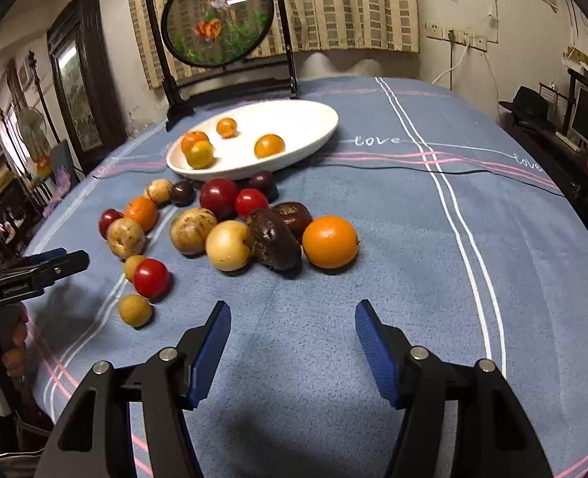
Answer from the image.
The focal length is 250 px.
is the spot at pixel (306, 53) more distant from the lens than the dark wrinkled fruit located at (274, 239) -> yes
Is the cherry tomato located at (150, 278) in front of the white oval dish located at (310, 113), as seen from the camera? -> yes
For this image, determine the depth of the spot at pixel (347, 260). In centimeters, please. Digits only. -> 16.4
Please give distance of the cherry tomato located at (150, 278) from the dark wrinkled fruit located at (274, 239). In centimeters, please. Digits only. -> 10.5
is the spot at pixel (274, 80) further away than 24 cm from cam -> yes
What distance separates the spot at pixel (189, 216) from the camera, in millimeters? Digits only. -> 205
